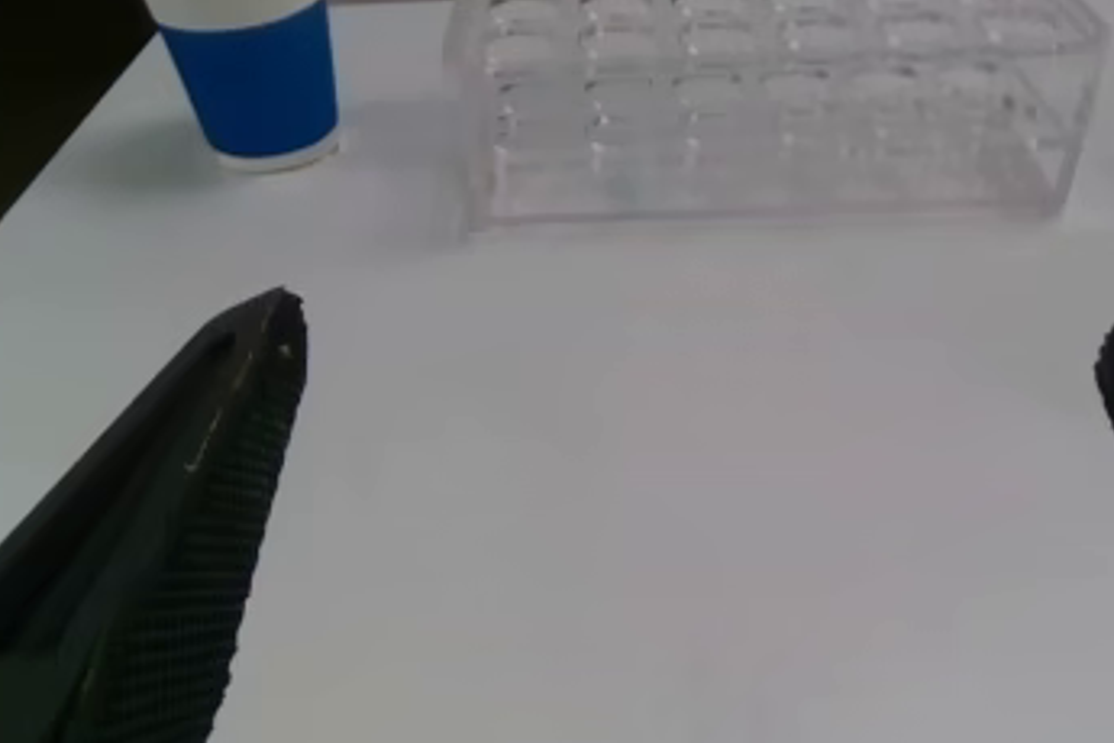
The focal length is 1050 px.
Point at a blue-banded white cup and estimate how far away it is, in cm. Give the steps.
Pixel: (240, 14)
Edges: (170, 49), (328, 35)
Size in pixels = sqrt((328 - 170)^2 + (49 - 35)^2) = 159 px
Physical size: about 6.3 cm
Depth = focal length * physical size / size in pixels = 1050 * 6.3 / 159 = 41.6 cm
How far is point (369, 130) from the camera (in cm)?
48.5
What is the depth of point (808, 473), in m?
0.311
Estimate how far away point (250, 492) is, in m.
0.101
